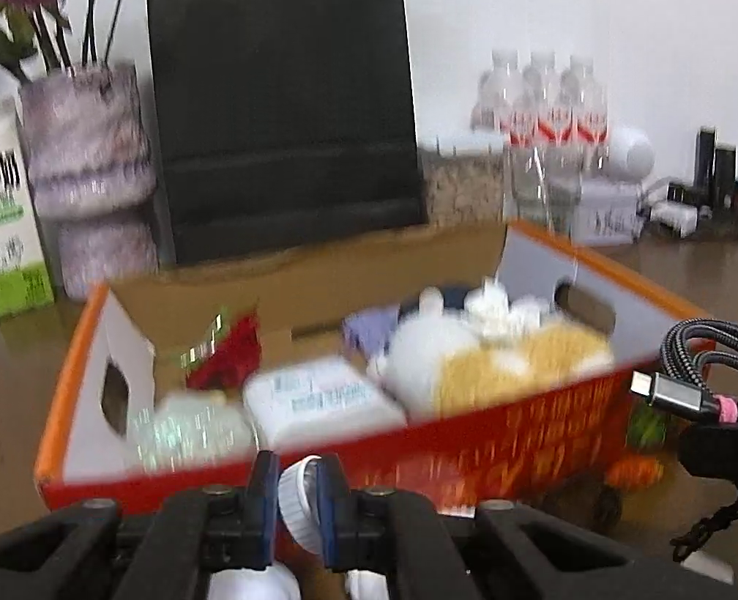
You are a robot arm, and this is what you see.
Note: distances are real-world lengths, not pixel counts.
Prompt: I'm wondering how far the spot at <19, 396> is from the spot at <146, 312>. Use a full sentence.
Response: From the spot at <146, 312> to the spot at <19, 396> it is 12.5 cm.

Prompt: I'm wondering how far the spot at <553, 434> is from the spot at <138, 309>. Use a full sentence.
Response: From the spot at <138, 309> to the spot at <553, 434> it is 29.5 cm.

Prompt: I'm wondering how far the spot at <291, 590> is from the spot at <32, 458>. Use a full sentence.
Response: From the spot at <32, 458> to the spot at <291, 590> it is 20.8 cm.

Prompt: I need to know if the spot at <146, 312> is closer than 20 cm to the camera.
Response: no

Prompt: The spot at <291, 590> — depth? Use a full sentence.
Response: In this image, the depth of the spot at <291, 590> is roughly 18.6 cm.

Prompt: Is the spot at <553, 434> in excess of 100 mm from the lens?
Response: yes

